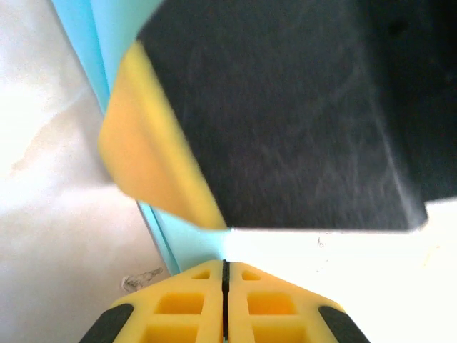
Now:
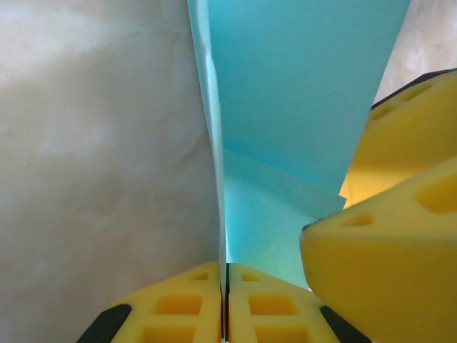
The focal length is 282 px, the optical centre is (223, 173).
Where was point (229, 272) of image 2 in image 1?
on the gripper
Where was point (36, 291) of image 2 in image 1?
out of view
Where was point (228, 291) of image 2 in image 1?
on the gripper
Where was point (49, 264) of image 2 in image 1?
out of view
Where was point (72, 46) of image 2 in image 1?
out of view
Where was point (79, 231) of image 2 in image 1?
out of view
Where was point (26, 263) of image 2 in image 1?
out of view
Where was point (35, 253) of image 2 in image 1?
out of view
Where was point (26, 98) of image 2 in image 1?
out of view
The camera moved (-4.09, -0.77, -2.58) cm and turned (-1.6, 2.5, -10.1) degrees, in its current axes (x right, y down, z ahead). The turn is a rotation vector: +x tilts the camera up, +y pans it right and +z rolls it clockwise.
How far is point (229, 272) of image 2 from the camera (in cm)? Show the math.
Match in image 1: it moves with the camera, so can't triangulate
Depth by eye: about 8.2 cm
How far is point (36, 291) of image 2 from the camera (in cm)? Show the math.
Match in image 1: out of view, so can't triangulate
Depth by eye: about 7.1 cm
